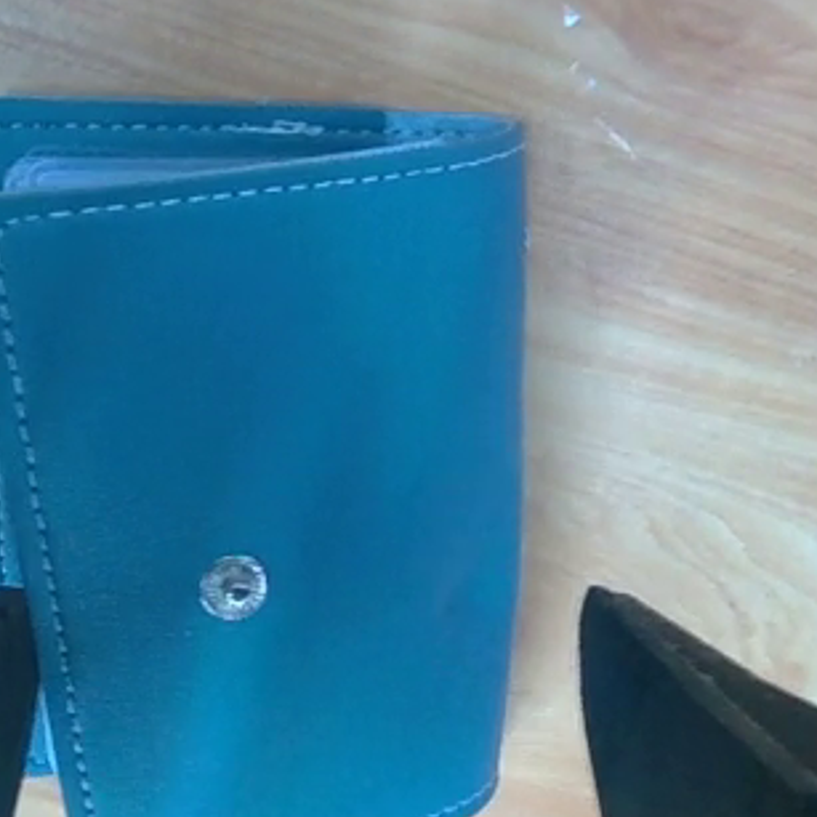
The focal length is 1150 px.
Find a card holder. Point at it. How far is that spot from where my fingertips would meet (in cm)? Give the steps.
Where the fingertips would meet: at (262, 627), depth ~ 14.9 cm
Card holder: at (222, 461), depth ~ 13.7 cm
Ahead = object depth - fingertip depth = 13.7 - 14.9 = -1.2 cm
Right of the fingertips ~ -0.4 cm
Down from the fingertips ~ -2.1 cm
Distance = sqrt(ahead**2 + right**2 + down**2) = sqrt((-1.2)**2 + (-0.4)**2 + (-2.1)**2) = 2.5 cm
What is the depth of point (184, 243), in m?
0.13
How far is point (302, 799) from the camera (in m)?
0.16
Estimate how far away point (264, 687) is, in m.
0.15
